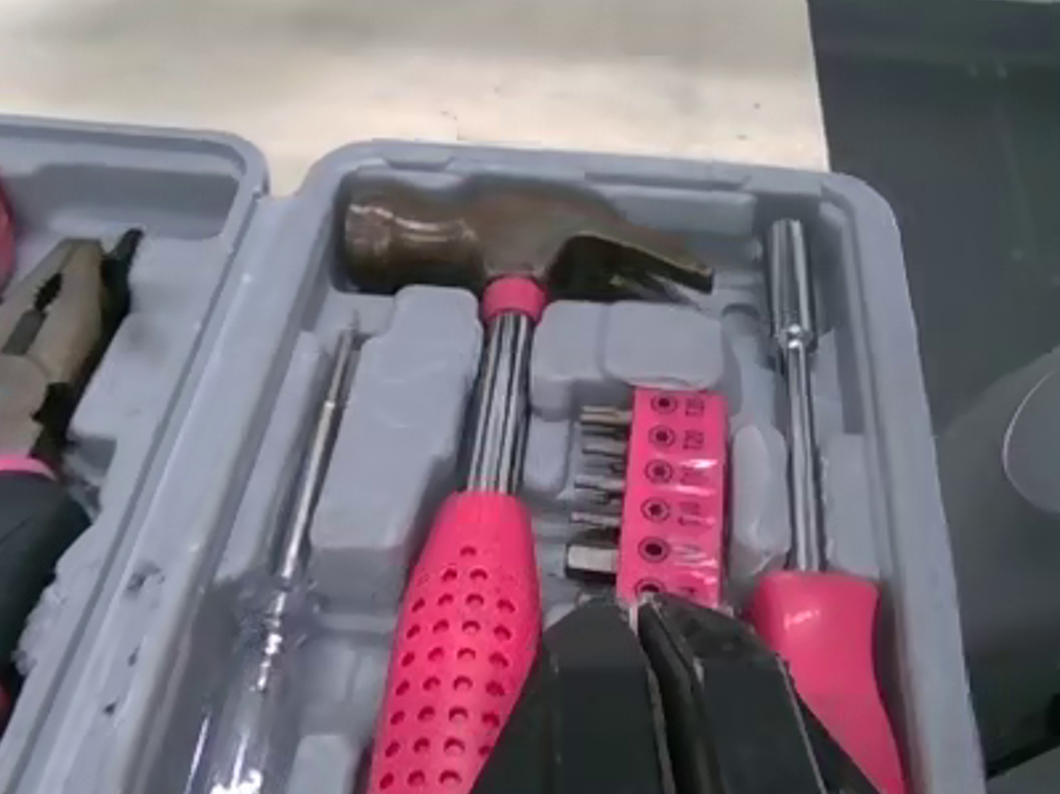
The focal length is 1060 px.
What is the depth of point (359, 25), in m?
0.291
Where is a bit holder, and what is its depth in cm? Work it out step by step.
Position in the image: (644, 492)
Opposite edges: (575, 487), (726, 501)
Apparent size = √((726 − 575)² + (501 − 487)²) = 152 px
Actual size ≈ 2.5 cm
Depth = focal length × actual size / apparent size = 1060 × 2.5 / 152 = 17.4 cm
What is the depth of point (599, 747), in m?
0.068
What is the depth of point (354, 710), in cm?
15.7
